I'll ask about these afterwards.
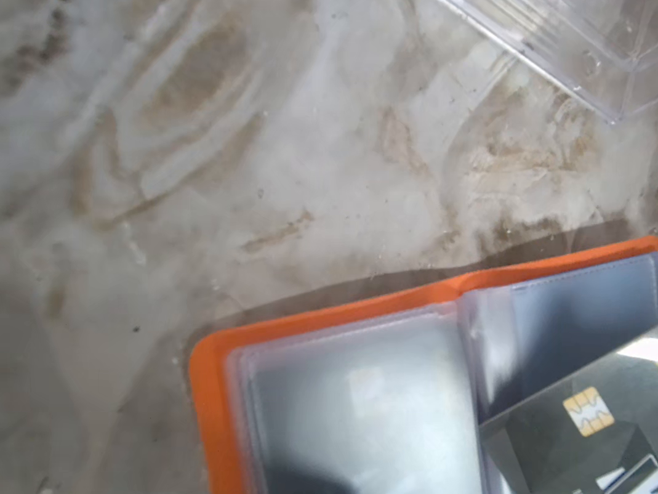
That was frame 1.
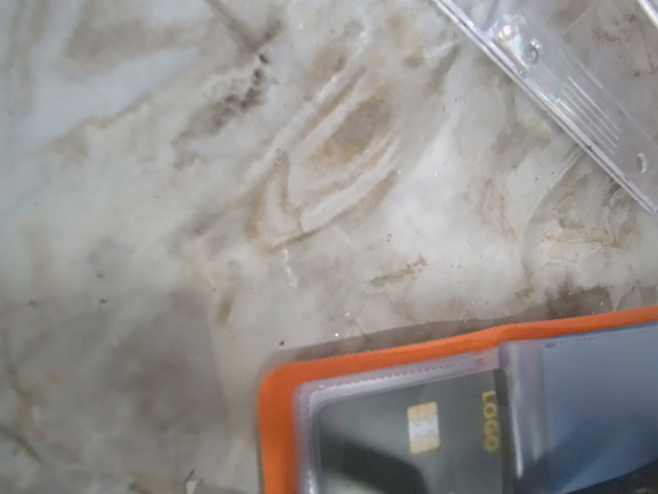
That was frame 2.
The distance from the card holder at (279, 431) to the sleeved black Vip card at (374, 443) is 0.9 inches.
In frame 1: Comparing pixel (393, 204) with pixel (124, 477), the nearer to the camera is pixel (124, 477).
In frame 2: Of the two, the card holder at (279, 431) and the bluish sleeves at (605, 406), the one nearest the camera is the card holder.
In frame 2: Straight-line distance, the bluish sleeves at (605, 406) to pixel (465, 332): 2.0 inches.
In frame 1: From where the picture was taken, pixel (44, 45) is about 3.6 inches away.
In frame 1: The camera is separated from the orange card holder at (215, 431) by 3.5 inches.
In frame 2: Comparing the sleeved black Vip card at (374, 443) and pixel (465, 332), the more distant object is pixel (465, 332).
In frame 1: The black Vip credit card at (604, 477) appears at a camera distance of 3.8 inches.
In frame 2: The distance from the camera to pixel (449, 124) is 5.0 inches.
